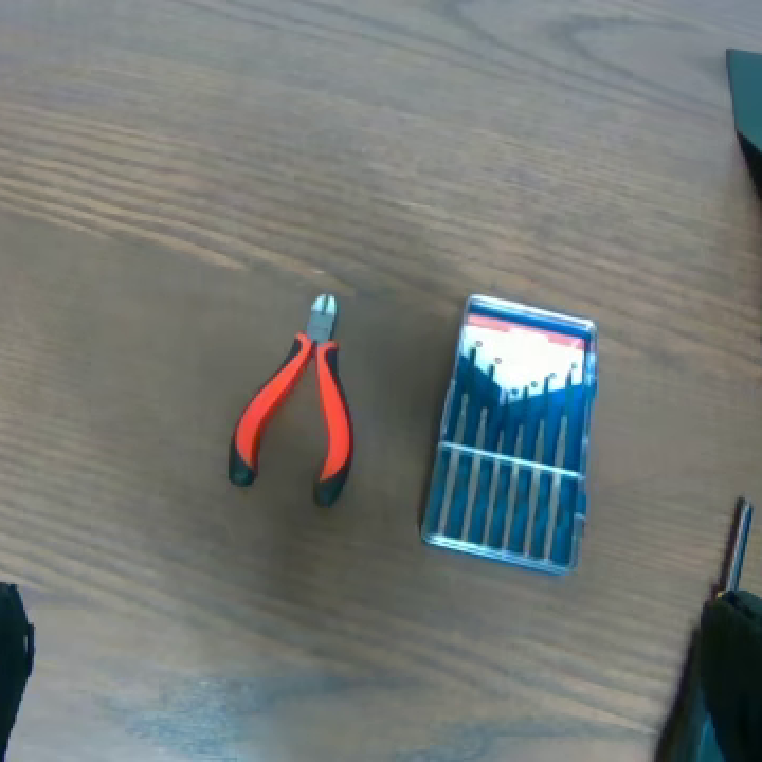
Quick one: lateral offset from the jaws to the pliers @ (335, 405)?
left 1.5 centimeters
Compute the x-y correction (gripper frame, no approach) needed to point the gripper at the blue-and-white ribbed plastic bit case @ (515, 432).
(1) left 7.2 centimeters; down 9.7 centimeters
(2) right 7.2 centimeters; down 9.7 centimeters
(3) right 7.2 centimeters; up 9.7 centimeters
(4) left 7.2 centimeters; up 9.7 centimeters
(2)
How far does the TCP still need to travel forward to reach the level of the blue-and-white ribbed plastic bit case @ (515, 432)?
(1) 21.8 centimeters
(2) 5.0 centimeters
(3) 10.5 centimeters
(1)
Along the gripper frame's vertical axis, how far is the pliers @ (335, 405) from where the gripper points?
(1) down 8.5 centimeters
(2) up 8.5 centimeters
(1)
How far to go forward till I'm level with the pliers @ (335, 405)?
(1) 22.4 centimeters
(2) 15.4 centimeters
(1)
